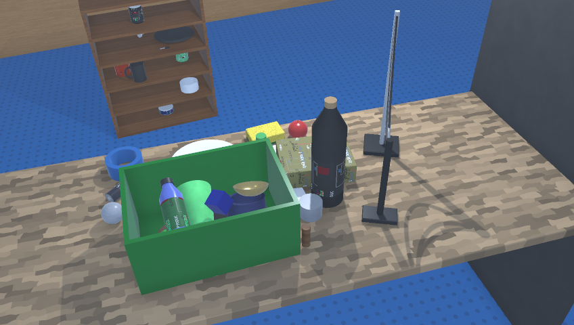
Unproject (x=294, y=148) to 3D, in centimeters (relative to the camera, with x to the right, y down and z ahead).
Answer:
(2.1, -4.0, 143.0)

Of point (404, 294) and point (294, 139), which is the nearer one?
point (294, 139)

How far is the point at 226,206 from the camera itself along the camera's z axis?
1.13 m

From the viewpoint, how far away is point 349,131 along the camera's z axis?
5.218ft

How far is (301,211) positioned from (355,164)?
213 mm

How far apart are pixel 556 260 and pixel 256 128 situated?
39.31 inches

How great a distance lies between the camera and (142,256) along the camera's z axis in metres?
1.05

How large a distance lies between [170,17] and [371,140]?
1.50 m

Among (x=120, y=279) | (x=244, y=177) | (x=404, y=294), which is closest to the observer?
(x=120, y=279)

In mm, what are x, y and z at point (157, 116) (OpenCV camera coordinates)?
(-755, -270, 2875)

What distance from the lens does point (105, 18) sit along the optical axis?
2.56m

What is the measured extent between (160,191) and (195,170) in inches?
4.22

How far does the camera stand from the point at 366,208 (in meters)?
1.30

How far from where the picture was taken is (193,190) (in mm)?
1167

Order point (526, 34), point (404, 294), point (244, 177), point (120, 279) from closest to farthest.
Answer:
point (120, 279) → point (244, 177) → point (526, 34) → point (404, 294)

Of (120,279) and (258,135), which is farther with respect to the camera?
(258,135)

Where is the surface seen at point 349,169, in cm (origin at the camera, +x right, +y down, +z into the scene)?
(17.4, 2.0, 136.9)

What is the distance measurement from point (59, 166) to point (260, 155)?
64.3cm

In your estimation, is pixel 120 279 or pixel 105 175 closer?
pixel 120 279

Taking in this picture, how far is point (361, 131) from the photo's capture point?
1592 mm

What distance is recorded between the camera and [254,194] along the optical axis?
1158mm

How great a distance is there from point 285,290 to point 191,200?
0.30 metres

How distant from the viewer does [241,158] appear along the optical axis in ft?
4.22
